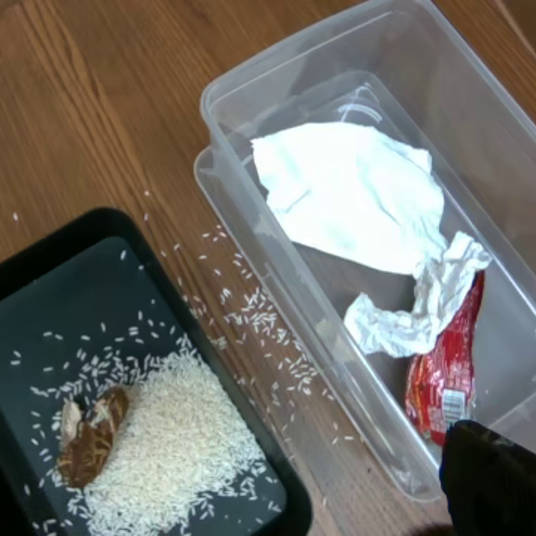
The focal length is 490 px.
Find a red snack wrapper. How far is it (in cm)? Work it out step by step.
Pixel: (439, 393)
Edges: (418, 354), (471, 359)
Apparent size = √((471 − 418)² + (359 − 354)²) = 53 px
Physical size ≈ 4.0 cm
Depth = focal length × physical size ÷ apparent size = 490 × 4.0 ÷ 53 = 37.0 cm
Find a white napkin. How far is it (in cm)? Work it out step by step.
Pixel: (356, 195)
Edges: (313, 124), (442, 329)
Apparent size = √((442 − 313)² + (329 − 124)²) = 242 px
Physical size ≈ 19.4 cm
Depth = focal length × physical size ÷ apparent size = 490 × 19.4 ÷ 242 = 39.3 cm
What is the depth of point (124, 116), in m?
0.427
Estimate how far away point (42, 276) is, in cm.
38.5
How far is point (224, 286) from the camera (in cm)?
39.2
